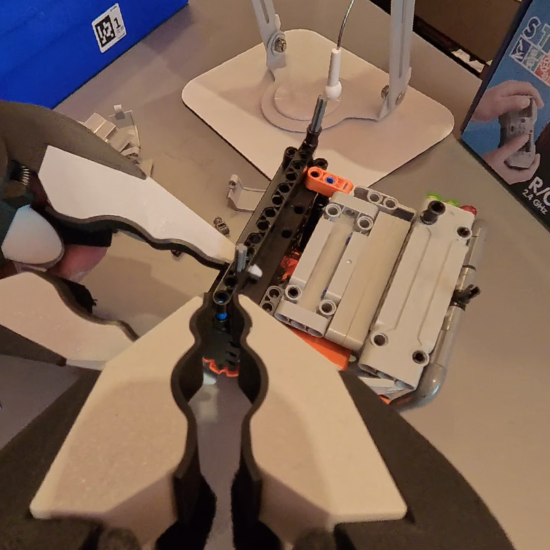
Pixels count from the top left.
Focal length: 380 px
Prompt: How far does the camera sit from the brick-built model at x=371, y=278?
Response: 0.177m.

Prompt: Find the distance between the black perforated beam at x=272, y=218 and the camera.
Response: 0.177m.

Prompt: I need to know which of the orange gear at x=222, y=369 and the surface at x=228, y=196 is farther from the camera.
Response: The surface at x=228, y=196.

